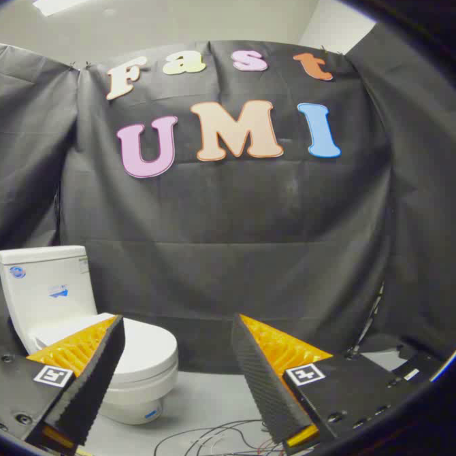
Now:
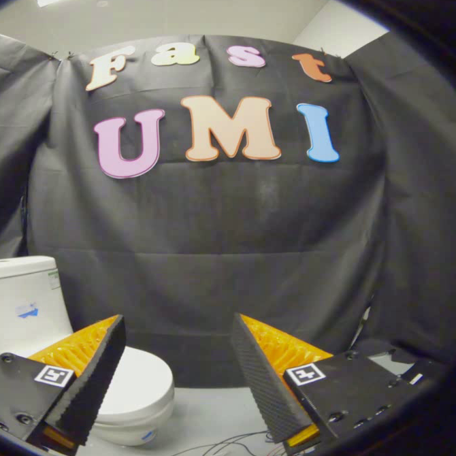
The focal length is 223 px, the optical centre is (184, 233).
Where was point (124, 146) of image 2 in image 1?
[144, 149]
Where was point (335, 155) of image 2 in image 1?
[336, 150]
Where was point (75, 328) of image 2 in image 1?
[100, 311]
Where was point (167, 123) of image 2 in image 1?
[180, 128]
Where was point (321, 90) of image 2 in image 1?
[322, 88]
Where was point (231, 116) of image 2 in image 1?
[236, 119]
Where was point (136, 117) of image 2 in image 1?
[153, 123]
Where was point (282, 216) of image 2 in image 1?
[286, 209]
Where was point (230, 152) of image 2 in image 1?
[236, 152]
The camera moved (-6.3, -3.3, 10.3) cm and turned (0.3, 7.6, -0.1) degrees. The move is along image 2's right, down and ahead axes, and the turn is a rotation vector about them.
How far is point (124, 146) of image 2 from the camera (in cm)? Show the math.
Match in image 1: (144, 149)
Lens distortion: too large to triangulate
Depth by eye ≈ 76.8 cm
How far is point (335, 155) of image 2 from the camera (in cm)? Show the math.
Match in image 1: (336, 150)
Lens distortion: too large to triangulate
Depth by eye ≈ 68.2 cm
